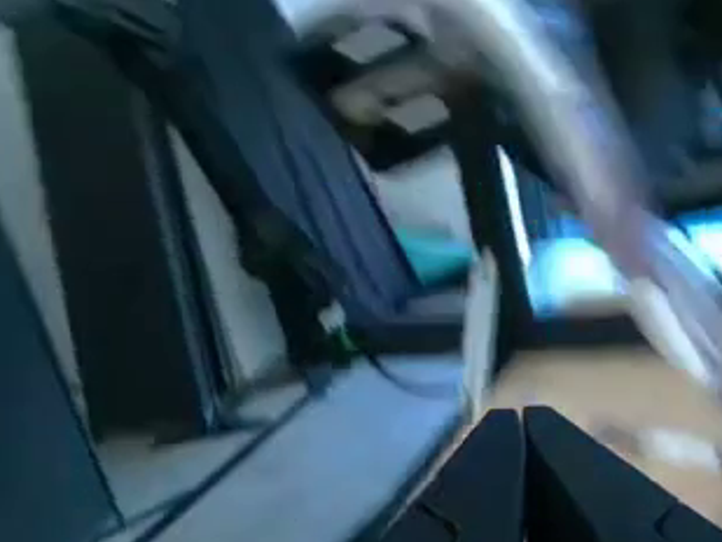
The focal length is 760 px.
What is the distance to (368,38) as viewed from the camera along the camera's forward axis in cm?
23.2

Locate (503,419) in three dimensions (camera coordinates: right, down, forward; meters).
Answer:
(0.019, 0.019, 0.096)

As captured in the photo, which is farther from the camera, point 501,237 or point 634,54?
point 501,237

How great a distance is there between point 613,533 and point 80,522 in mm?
2445

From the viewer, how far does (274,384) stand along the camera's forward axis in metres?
3.124

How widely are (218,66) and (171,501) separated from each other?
4.858 ft

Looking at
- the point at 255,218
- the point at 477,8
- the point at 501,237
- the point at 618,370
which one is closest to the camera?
the point at 477,8

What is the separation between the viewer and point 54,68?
2.772 m

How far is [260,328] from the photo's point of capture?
3245mm

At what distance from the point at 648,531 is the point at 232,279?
308.0 cm

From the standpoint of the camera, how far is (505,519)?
6.7 centimetres

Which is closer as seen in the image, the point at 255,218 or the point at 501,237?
the point at 501,237

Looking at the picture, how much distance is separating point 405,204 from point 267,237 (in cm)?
285.6

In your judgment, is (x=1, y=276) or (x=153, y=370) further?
(x=153, y=370)

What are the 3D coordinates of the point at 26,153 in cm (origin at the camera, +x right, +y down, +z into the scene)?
(-116.9, -41.4, 286.6)

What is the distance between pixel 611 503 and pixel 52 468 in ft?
7.788

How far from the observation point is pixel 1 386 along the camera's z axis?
2.128 meters

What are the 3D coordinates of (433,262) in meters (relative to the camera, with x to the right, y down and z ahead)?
(0.361, -0.038, 3.661)

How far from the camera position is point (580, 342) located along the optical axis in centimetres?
71.0

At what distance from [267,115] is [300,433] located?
1211 millimetres

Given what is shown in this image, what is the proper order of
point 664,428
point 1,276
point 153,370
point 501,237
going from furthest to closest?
point 153,370, point 1,276, point 501,237, point 664,428

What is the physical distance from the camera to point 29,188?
285.7cm

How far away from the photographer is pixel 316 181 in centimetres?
318.2
